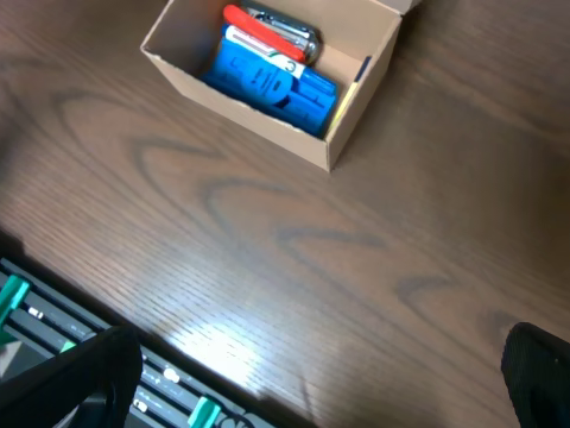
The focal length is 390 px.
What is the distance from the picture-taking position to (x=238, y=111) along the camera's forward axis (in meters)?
0.363

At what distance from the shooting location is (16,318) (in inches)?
16.51

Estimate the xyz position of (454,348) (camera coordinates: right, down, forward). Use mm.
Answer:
(172, 137, 377)

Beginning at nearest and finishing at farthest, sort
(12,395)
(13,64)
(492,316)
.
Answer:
(12,395) → (492,316) → (13,64)

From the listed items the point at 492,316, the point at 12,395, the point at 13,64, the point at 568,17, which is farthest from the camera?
the point at 13,64

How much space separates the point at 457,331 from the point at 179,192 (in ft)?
1.078

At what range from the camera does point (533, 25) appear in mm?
409

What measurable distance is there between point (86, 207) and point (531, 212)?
19.02 inches

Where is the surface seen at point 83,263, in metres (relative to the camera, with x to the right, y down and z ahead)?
(-0.217, 0.053, 0.437)

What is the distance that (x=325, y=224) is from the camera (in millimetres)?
409

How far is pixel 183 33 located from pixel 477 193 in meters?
0.341

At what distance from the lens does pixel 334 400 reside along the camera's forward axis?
0.385 metres

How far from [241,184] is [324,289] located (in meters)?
0.144

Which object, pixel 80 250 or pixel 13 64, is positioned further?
pixel 13 64

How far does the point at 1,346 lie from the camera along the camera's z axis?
432mm

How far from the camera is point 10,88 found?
1.562 ft

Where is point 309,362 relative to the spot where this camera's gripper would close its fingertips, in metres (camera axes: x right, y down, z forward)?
(0.017, 0.117, 0.299)

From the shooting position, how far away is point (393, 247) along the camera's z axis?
0.397 metres

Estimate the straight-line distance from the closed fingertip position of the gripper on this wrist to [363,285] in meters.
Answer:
0.313

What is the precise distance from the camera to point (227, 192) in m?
0.427

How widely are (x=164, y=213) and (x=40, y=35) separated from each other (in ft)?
0.883

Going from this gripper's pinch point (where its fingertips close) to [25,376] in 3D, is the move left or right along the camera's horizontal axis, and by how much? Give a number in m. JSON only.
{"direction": "left", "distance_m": 0.053}

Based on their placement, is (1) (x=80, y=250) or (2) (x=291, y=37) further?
(1) (x=80, y=250)

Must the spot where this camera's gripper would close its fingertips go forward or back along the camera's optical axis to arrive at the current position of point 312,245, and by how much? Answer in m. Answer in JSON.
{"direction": "forward", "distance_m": 0.314}

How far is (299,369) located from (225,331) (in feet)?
0.285

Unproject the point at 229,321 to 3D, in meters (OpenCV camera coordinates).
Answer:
(-0.057, 0.112, 0.409)

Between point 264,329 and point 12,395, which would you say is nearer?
point 12,395
